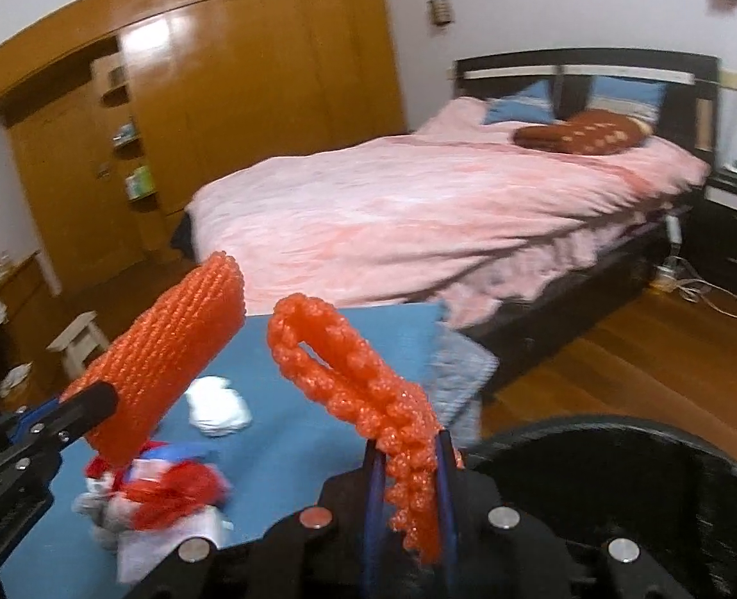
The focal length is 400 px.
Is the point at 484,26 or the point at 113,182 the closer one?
the point at 484,26

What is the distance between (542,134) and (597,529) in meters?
1.492

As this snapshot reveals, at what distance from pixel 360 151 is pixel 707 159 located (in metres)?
1.704

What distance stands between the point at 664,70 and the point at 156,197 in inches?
139.55

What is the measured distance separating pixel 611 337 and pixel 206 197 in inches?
65.57

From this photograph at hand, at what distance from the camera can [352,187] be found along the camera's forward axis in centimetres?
114.9

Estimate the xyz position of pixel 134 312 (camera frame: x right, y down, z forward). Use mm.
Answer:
(-1536, 35, 2244)

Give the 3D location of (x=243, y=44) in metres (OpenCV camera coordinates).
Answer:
(-1.037, -2.061, 2.557)

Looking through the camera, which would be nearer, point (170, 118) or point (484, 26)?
point (484, 26)

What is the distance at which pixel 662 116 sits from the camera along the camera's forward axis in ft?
4.312

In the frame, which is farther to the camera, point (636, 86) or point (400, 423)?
point (636, 86)

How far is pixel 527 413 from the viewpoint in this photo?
0.922 meters

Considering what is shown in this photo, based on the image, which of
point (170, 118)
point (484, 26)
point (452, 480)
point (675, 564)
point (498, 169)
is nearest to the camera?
point (452, 480)

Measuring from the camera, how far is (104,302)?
102.98 inches

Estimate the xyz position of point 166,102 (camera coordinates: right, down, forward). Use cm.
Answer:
(-157.3, -155.5, 247.2)

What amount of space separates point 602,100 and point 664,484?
1946 mm

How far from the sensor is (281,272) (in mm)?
745

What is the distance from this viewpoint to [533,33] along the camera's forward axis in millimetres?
1874

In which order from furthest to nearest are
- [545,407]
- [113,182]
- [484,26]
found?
[113,182]
[484,26]
[545,407]

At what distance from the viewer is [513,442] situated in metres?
0.280

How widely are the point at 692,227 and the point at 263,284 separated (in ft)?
5.395

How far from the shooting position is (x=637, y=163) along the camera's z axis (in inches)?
44.02

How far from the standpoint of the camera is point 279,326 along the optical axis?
9.6cm
